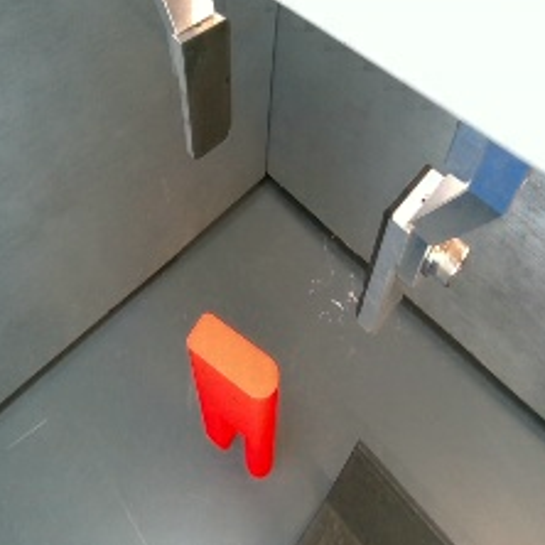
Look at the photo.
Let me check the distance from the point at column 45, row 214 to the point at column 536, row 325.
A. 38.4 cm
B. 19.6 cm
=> A.
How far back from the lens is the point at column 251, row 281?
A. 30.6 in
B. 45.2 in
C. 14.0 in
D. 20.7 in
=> C.
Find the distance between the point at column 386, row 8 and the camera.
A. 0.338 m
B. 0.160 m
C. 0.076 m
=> C.
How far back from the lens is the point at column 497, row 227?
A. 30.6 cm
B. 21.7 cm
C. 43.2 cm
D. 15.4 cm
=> A.
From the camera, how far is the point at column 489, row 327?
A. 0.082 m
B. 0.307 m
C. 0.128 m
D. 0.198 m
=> B.
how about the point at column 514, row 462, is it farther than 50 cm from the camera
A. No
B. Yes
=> A.
